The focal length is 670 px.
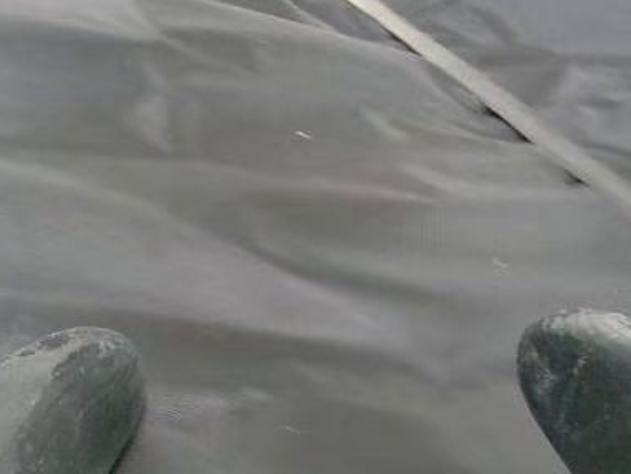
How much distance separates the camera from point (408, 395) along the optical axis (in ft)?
0.409

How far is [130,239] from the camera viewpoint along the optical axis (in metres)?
0.139

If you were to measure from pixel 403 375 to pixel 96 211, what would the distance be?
0.239ft

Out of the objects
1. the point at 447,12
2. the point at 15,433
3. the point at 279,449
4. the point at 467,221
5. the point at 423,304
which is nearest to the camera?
the point at 15,433

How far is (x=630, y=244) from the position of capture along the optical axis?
0.640 ft

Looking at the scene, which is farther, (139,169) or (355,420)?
(139,169)

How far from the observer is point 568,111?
27.2 cm

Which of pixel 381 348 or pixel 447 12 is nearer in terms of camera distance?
pixel 381 348

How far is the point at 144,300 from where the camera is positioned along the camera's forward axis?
0.127m

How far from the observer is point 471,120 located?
25.2cm

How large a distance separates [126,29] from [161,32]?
1.1 centimetres

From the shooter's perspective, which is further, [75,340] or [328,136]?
[328,136]

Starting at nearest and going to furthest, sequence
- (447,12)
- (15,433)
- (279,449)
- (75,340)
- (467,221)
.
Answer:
(15,433) < (75,340) < (279,449) < (467,221) < (447,12)

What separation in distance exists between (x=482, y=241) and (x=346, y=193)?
0.123 ft

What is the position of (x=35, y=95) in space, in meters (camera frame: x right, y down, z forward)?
(-0.073, -0.037, 0.171)

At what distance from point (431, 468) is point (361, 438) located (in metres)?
0.012

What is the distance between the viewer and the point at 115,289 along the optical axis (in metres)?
0.128

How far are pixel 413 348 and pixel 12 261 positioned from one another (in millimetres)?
82

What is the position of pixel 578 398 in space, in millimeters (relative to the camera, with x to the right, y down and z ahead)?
(35, 21, 89)

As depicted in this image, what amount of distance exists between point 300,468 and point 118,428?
0.033 metres

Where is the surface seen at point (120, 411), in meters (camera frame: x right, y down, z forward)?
(-0.026, 0.024, 0.087)

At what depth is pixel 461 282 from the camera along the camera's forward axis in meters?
0.159

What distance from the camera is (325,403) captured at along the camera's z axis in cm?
11.9
